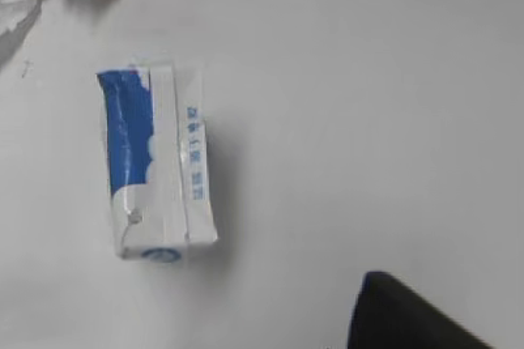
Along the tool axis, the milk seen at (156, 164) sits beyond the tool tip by 9.8cm.
